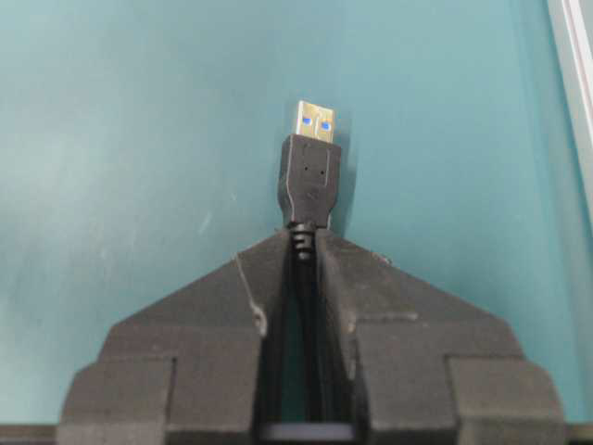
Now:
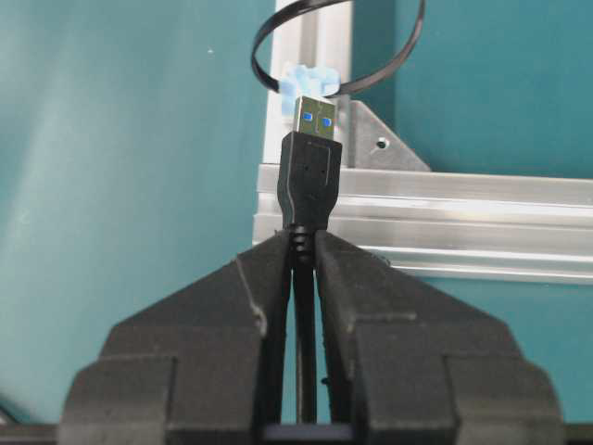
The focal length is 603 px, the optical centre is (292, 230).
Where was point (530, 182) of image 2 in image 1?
out of view
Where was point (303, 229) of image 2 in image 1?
moved
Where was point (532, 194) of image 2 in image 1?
out of view
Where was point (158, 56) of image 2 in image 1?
out of view
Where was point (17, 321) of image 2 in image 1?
out of view
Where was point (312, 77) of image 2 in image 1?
out of view
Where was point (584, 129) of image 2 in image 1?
out of view
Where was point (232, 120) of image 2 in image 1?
out of view
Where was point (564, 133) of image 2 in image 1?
out of view
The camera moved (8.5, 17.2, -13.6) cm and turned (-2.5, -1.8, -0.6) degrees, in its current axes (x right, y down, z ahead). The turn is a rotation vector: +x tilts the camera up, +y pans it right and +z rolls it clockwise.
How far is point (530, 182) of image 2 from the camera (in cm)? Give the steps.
Match in image 1: out of view, so can't triangulate
Depth ≈ 20.3 cm
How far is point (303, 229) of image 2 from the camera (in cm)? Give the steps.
Match in image 1: it moved, so can't triangulate
Depth ≈ 16.0 cm
